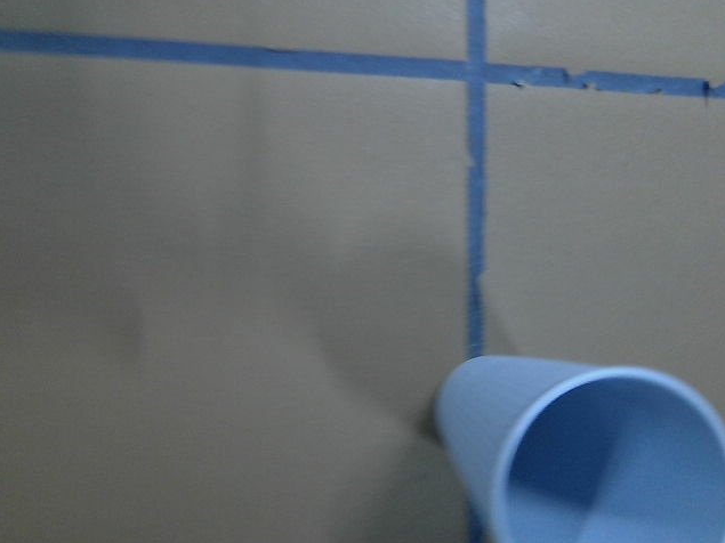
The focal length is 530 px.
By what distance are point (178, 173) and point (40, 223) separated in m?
0.066

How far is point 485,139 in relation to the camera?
0.267 meters

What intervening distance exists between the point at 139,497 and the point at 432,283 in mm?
172

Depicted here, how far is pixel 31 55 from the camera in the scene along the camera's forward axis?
0.789 feet

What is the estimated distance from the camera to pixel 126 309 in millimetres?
246

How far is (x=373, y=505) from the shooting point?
26.0 centimetres

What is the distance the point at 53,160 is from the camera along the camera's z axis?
0.242 metres

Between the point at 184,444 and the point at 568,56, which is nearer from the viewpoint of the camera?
the point at 184,444

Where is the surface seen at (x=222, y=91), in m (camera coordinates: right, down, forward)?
(-0.066, -0.085, 0.251)

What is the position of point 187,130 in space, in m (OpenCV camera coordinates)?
(-0.082, -0.066, 0.249)

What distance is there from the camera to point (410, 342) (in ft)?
0.863

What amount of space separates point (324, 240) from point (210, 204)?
0.184 feet

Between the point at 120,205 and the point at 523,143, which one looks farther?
the point at 523,143

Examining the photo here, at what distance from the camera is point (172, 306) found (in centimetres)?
24.9

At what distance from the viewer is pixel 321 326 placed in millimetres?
258

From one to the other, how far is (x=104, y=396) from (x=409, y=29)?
228 millimetres

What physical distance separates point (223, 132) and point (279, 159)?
2.9cm

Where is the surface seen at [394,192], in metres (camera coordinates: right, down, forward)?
(0.016, -0.039, 0.261)

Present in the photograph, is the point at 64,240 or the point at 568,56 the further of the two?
the point at 568,56

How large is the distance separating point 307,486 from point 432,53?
221mm

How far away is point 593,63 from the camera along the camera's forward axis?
0.273 m
